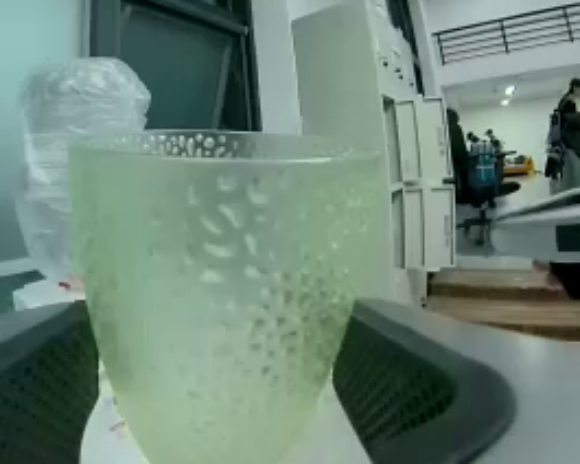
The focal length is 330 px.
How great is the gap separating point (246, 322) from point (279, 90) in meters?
1.76

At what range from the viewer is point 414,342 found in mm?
94

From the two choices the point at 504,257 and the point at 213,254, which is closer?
the point at 213,254

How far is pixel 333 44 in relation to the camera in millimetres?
1467

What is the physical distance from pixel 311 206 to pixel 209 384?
0.06 meters

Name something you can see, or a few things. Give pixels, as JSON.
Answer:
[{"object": "pale green dimpled glass cup", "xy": [224, 309]}]

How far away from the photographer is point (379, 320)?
0.358 feet

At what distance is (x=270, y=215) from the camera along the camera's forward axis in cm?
7.4

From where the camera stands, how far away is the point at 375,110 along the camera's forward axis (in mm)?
1452

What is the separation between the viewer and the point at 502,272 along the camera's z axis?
2419 millimetres

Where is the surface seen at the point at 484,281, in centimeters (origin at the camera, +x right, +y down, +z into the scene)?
(137.3, 39.5, 234.8)

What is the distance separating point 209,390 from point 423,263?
6.123 ft

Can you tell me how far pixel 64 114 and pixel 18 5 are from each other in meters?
0.82

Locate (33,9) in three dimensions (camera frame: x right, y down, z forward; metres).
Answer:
(-0.911, -0.764, 0.766)

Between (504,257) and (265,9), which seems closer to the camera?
(265,9)

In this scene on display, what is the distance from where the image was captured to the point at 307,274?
87 mm

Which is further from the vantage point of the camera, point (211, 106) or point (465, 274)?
point (465, 274)

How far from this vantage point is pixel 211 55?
1.62 meters
